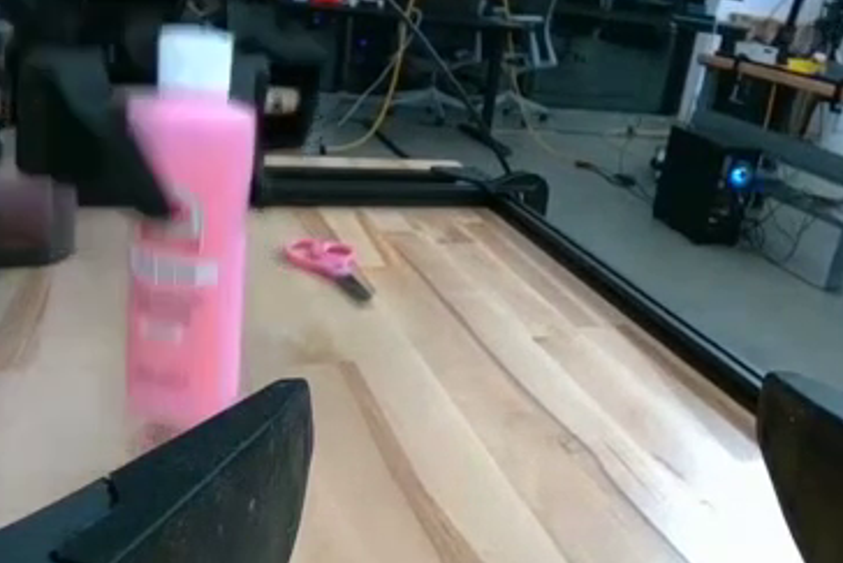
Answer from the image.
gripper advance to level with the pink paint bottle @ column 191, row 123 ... 0.19m
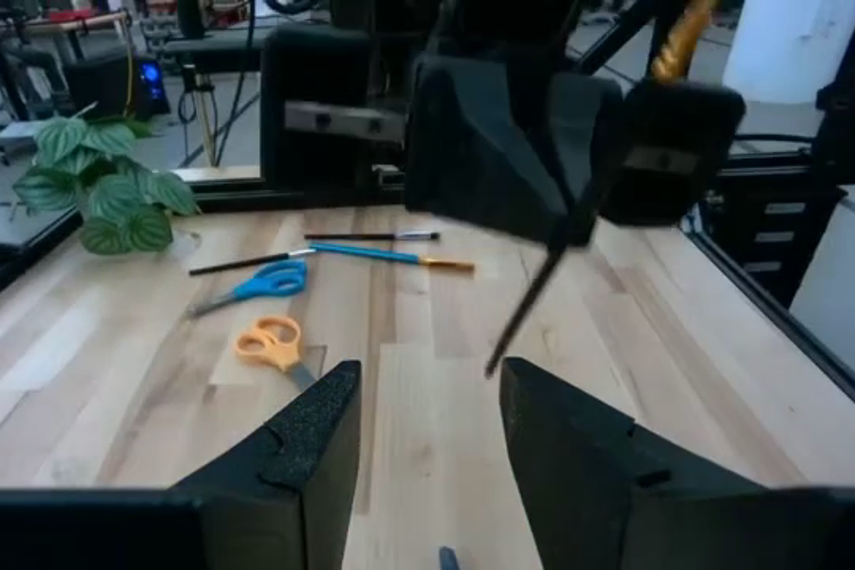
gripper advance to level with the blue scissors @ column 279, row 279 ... 0.38m
